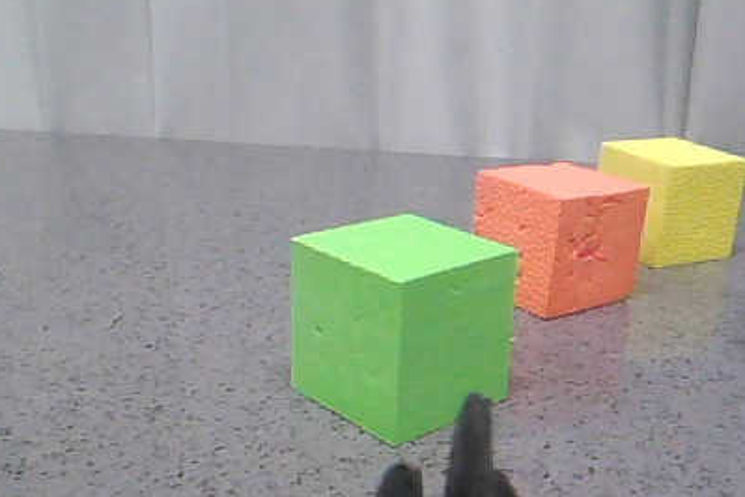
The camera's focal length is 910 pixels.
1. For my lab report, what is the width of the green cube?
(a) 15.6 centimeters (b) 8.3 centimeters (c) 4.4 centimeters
b
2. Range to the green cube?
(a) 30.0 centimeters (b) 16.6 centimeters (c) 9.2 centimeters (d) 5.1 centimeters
a
